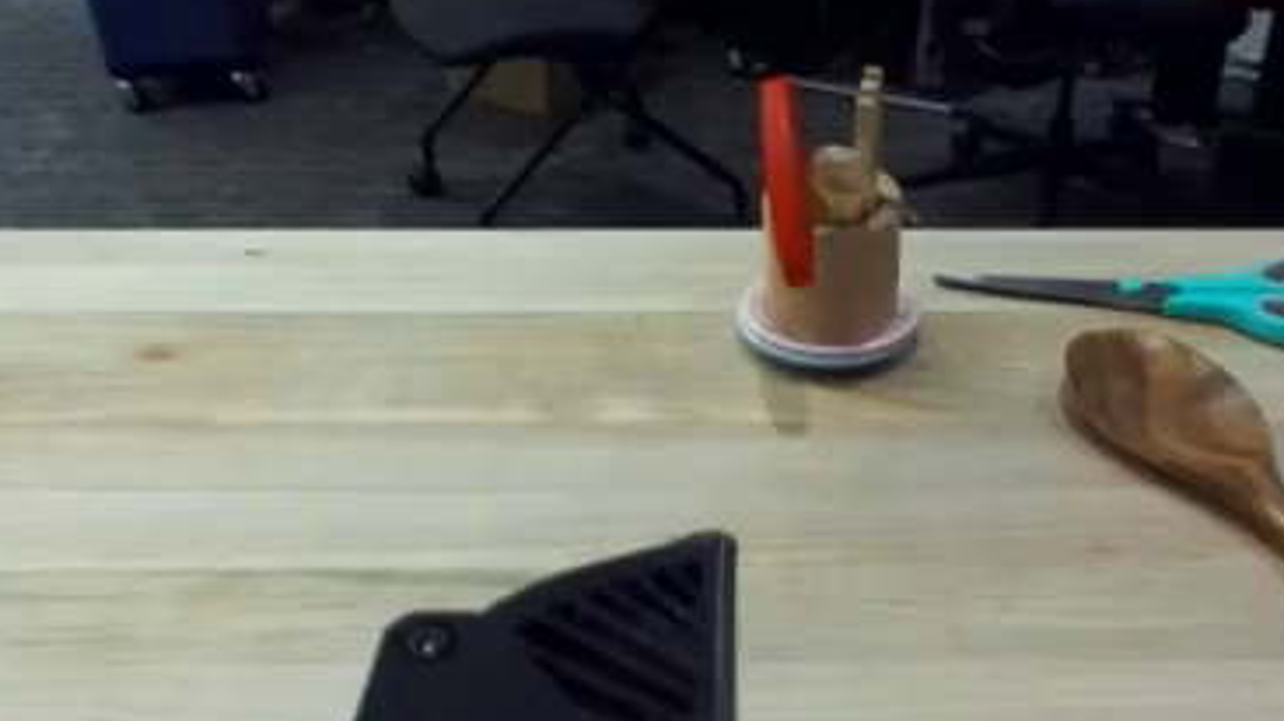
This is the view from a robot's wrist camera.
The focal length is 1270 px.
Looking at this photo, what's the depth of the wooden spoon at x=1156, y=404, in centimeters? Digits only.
50.0
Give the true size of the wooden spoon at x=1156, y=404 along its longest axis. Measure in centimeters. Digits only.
10.2
